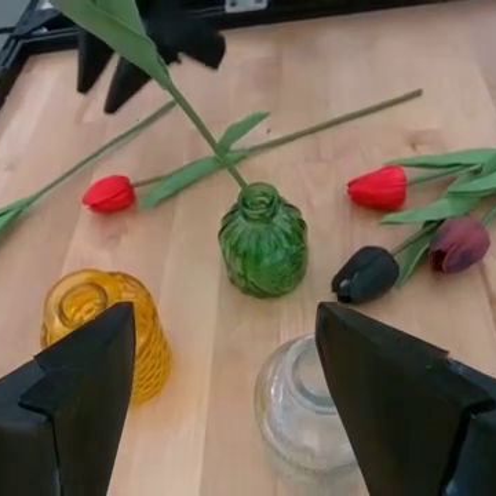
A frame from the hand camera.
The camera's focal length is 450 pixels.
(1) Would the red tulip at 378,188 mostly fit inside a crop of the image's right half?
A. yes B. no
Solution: A
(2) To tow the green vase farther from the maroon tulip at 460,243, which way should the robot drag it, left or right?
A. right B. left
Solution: B
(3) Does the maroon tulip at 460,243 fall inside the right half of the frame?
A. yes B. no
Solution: A
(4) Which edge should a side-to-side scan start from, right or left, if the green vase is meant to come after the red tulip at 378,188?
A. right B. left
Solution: A
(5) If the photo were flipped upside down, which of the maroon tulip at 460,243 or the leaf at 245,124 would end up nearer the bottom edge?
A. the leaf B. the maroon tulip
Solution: A
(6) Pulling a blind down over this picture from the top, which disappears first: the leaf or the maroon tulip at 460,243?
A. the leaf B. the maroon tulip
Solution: A
